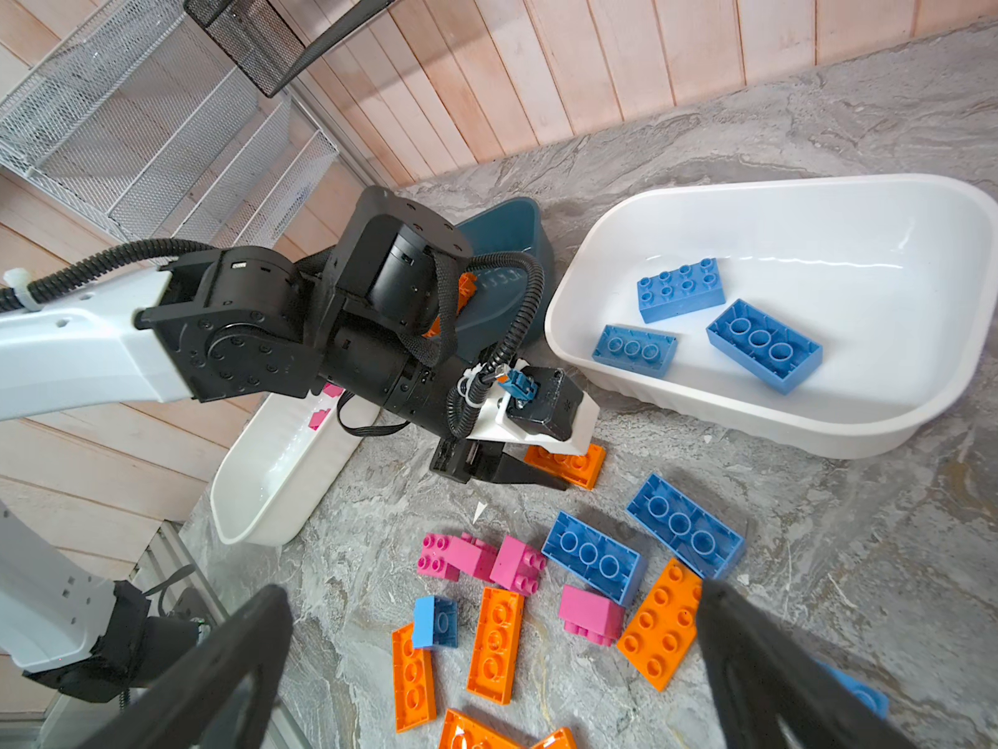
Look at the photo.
### If the small blue brick at (687,289) were knocked straight sideways toward the closer of the photo's left and right edges, which edge would it head for, right or left?
Right

### If this photo were flipped top-to-bottom, on which side of centre would the small blue brick at (687,289) be: right or left?
Right

